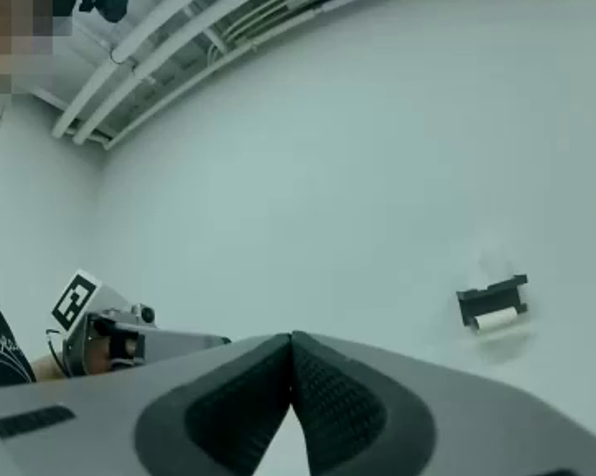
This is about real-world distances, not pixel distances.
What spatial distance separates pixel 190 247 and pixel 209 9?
1.22 m

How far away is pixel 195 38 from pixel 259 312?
5.935 feet

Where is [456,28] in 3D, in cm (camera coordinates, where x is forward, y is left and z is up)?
(74.0, -68.7, 87.3)

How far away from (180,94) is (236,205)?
1.12 metres

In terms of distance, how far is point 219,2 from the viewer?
0.90m

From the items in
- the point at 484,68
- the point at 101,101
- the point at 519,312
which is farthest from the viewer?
the point at 101,101

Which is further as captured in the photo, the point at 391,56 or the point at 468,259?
the point at 391,56

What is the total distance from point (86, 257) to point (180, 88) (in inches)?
55.41

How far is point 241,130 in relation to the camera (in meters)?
1.11

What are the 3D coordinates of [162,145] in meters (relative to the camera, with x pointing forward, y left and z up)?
(1.406, 0.874, 0.580)

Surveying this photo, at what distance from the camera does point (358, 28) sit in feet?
3.13

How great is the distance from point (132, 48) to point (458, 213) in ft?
5.76

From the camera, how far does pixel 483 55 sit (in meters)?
0.68

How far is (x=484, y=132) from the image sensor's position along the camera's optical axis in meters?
0.65

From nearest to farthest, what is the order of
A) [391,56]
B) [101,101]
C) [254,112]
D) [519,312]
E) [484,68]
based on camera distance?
[519,312]
[484,68]
[391,56]
[254,112]
[101,101]

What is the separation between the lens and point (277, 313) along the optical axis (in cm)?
83.4

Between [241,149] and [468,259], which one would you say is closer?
[468,259]

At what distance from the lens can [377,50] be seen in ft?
2.90

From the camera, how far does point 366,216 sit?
774 mm

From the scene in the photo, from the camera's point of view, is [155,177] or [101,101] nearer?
[155,177]

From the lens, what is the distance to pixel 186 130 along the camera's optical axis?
131.5 cm

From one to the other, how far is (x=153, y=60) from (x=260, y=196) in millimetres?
1113

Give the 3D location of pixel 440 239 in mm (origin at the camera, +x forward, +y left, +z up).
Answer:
(667, -412, -10)
